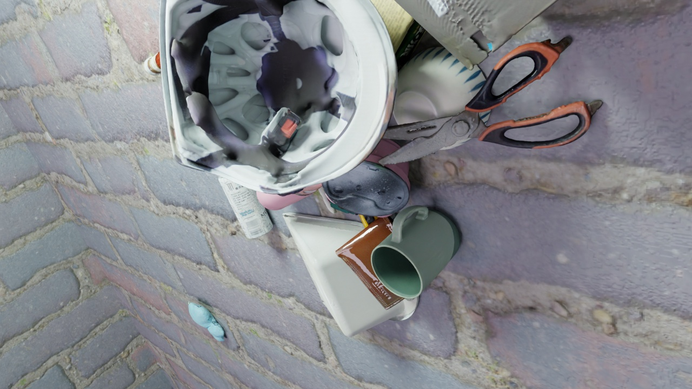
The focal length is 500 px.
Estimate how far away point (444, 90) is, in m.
0.527
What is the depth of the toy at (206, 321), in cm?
157.9
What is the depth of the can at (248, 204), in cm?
97.9
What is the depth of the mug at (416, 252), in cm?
66.4
